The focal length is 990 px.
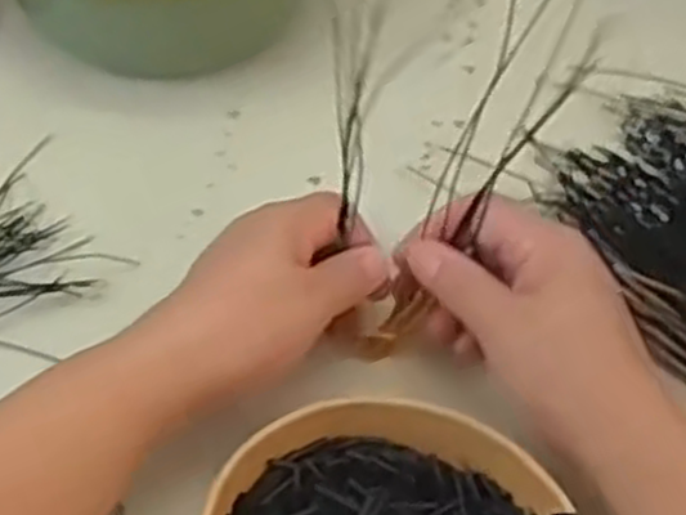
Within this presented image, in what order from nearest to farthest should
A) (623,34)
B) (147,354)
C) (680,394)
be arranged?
1. (147,354)
2. (680,394)
3. (623,34)

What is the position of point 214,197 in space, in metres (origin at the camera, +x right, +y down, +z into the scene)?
(-0.071, -0.031, 0.527)

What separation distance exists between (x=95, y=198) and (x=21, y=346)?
10.2 centimetres

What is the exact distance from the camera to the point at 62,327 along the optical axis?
0.46m

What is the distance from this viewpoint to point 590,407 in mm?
393

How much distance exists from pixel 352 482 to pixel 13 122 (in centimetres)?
28.8

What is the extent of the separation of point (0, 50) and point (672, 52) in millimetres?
404

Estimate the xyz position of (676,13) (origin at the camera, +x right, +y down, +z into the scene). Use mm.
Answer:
(198, -147, 667)

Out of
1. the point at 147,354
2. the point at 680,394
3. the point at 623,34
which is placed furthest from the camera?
the point at 623,34

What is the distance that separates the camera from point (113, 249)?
498mm

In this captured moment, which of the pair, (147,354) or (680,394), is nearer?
(147,354)

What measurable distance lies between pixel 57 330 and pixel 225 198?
12.0cm

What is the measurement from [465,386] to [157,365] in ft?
0.51

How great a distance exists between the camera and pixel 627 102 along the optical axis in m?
0.61

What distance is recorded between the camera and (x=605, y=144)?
0.58 m

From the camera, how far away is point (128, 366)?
363mm

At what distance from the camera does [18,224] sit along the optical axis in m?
0.49

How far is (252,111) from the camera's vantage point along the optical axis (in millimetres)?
579

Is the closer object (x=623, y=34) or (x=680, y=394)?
(x=680, y=394)

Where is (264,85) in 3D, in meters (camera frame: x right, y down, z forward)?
(-0.049, -0.099, 0.589)

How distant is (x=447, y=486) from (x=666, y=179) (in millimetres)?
234

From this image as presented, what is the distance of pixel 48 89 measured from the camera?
553 millimetres
